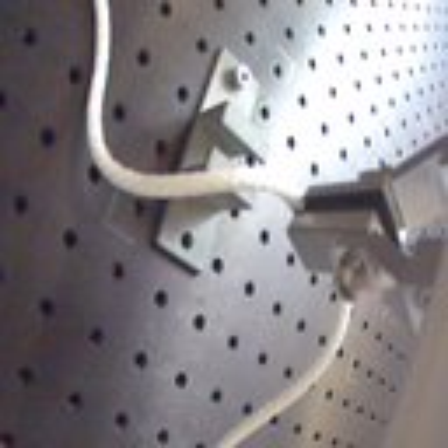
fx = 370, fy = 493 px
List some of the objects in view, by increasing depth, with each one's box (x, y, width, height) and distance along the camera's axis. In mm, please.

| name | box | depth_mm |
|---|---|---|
| white cable | [88, 0, 213, 206] | 132 |
| gray metal bracket | [158, 49, 108, 224] | 175 |

